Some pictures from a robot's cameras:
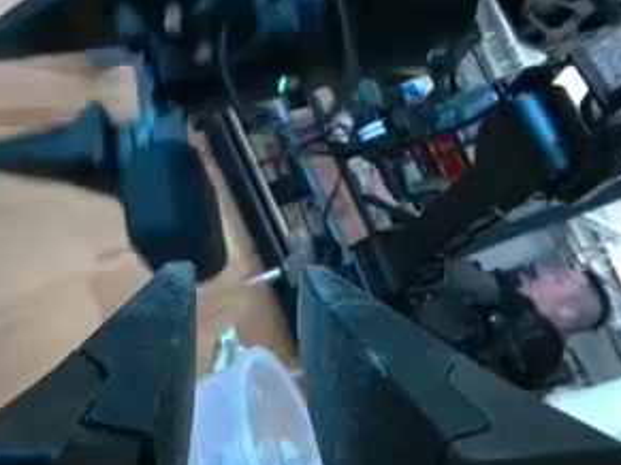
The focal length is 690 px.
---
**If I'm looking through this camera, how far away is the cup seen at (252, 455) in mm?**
293 mm

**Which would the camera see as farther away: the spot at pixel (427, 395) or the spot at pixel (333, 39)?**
the spot at pixel (333, 39)

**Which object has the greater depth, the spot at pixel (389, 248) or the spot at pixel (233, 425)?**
the spot at pixel (389, 248)

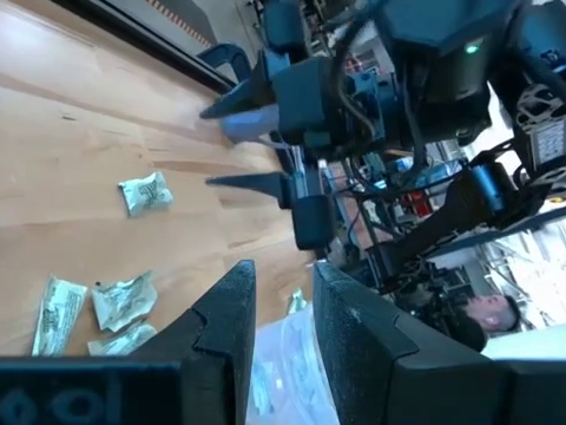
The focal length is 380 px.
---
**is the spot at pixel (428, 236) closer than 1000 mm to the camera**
yes

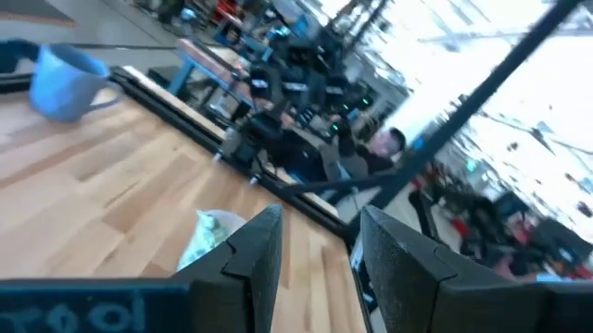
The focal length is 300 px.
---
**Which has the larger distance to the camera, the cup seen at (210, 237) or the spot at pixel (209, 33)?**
the spot at pixel (209, 33)

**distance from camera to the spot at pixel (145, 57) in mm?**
3422 mm

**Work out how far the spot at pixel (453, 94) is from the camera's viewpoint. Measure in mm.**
3916 mm

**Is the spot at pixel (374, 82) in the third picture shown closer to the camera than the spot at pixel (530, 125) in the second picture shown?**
no

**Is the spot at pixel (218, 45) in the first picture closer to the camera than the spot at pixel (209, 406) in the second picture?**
no

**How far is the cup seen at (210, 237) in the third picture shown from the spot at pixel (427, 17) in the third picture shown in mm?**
4382 mm

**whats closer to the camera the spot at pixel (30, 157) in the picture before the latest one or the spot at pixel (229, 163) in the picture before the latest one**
the spot at pixel (30, 157) in the picture before the latest one

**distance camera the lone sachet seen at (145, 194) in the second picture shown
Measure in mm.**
302 mm

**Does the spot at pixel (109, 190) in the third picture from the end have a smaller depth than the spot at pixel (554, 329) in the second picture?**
yes

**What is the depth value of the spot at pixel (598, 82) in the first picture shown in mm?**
420 mm

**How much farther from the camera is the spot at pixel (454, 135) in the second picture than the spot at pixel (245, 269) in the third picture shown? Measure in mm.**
212 mm

